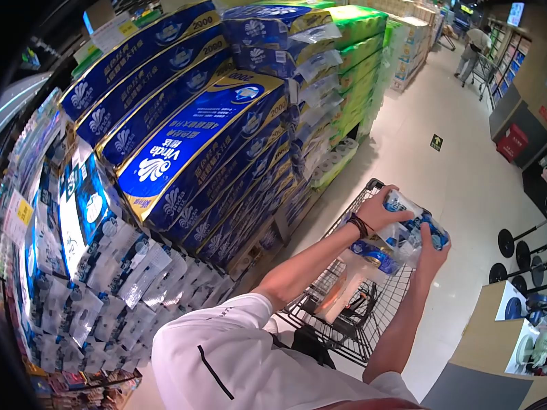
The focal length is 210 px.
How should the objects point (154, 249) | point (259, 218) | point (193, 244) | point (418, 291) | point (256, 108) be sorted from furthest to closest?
point (259, 218), point (193, 244), point (256, 108), point (154, 249), point (418, 291)

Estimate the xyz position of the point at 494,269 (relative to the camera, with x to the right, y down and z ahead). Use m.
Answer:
(2.047, 0.591, 1.063)

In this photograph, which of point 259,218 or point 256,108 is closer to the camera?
point 256,108

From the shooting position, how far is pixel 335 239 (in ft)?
1.371

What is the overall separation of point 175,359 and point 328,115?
0.930m

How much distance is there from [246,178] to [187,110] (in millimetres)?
309

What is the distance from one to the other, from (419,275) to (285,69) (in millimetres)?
656

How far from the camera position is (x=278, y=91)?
22.02 inches

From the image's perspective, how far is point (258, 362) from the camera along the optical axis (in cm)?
20.6

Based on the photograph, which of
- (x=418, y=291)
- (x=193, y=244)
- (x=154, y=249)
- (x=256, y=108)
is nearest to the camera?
(x=418, y=291)

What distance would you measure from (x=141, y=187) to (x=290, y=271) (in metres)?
0.416

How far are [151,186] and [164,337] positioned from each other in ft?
1.218

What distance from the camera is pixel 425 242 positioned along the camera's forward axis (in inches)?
14.33

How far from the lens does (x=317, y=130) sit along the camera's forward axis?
0.862m

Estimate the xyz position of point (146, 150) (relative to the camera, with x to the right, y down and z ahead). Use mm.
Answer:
(-368, -156, 513)

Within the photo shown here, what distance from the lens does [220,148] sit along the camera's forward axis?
51.5cm

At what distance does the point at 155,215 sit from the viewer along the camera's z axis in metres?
0.445

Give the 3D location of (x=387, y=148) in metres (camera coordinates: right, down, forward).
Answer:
(1.114, -0.583, 1.822)

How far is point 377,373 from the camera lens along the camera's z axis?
30.6cm

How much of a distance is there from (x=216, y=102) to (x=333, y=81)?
1.419 feet

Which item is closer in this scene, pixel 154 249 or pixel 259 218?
pixel 154 249

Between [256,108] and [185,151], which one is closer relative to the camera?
[185,151]

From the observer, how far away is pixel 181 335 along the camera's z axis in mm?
194
